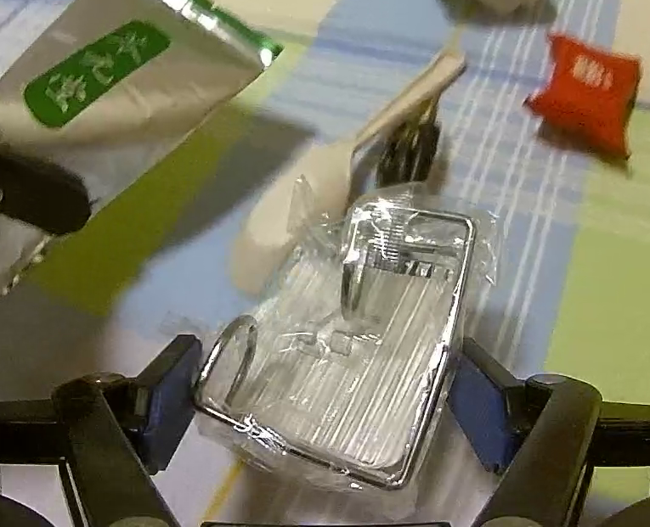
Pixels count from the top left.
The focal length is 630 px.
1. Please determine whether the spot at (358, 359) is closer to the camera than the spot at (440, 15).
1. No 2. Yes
2.
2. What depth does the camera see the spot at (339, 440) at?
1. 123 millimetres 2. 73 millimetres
1.
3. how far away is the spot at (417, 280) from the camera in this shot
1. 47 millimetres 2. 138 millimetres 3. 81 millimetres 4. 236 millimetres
2.
